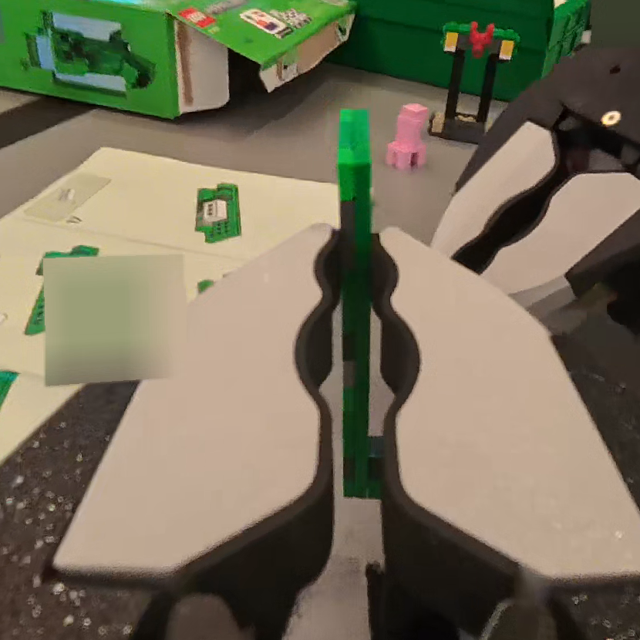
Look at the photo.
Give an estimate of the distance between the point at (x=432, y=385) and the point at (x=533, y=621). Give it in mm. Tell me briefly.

About 33 mm apart.

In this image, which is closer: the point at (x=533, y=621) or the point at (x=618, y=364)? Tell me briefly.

the point at (x=533, y=621)

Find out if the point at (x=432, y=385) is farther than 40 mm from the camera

yes

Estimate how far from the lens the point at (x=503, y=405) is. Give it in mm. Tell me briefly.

Somewhere near 83 mm.

